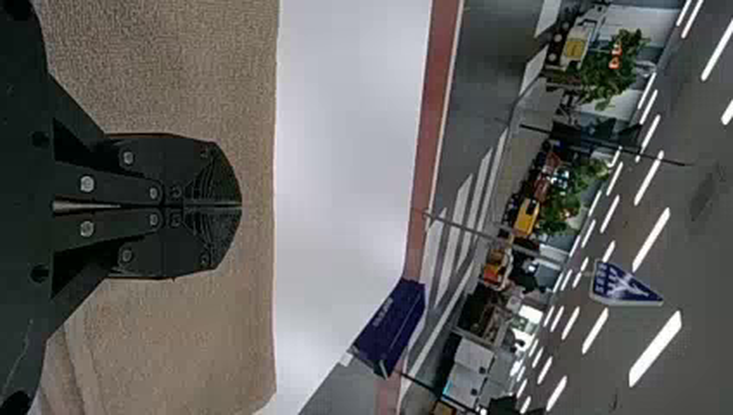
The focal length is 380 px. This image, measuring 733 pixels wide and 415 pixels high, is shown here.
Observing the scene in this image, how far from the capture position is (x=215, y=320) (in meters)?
0.32

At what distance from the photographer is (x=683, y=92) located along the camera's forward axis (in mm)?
7271

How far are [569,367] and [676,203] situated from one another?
3971mm

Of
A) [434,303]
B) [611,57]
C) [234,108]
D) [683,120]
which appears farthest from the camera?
[611,57]

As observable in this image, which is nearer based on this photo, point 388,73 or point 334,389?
point 388,73

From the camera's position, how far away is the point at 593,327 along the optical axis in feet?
23.39

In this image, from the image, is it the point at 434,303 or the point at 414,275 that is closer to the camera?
the point at 414,275

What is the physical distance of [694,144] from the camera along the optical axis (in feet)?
18.66

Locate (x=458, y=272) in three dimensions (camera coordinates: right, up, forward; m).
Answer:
(1.628, -1.173, 6.610)

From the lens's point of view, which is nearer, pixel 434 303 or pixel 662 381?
pixel 662 381

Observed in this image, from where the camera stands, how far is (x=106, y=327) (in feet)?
0.79

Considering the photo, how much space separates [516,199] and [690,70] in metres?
4.30

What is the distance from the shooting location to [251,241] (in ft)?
1.09

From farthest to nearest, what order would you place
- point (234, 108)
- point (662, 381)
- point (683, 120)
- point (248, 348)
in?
point (683, 120)
point (662, 381)
point (248, 348)
point (234, 108)

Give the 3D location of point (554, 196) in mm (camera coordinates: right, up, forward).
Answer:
(5233, 270, 10415)

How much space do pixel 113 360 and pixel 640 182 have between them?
31.902 feet

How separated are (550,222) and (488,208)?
3.85 metres

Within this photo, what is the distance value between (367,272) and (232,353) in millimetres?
318

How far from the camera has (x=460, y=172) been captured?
447.4cm

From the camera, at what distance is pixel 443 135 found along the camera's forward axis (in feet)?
11.47

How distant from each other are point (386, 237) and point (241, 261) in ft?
1.19

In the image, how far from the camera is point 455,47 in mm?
3048

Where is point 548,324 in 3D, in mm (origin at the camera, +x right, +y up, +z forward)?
(4943, -3213, 10099)
